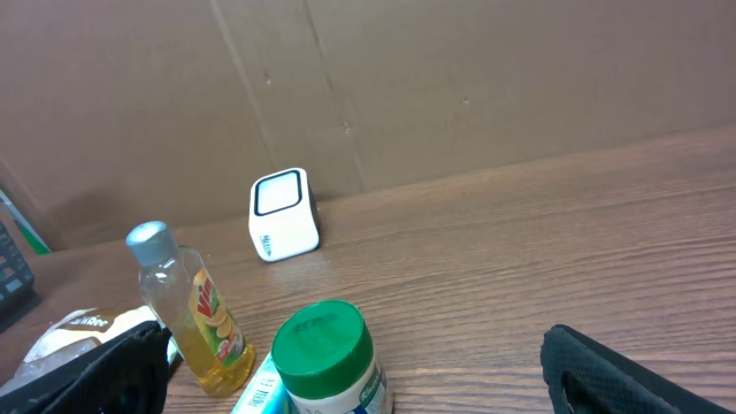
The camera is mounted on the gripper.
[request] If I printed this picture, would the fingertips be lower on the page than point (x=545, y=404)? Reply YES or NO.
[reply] NO
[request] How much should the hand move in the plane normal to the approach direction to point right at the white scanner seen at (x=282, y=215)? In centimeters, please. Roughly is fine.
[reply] left: 12 cm, down: 15 cm
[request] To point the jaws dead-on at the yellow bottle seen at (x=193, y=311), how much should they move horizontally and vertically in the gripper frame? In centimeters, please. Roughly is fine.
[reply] left: 14 cm, down: 13 cm
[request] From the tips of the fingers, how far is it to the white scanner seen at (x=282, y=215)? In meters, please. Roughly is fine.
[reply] about 0.43 m
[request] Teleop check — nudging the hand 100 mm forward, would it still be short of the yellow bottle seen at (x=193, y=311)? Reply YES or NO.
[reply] YES
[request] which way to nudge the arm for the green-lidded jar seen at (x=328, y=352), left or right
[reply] left
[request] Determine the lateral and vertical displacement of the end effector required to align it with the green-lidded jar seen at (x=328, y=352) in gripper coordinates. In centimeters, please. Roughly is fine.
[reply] left: 2 cm, down: 11 cm
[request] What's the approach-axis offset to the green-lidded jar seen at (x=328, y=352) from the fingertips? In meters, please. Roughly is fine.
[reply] about 0.10 m
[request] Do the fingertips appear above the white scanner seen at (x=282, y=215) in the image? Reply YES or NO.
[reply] NO
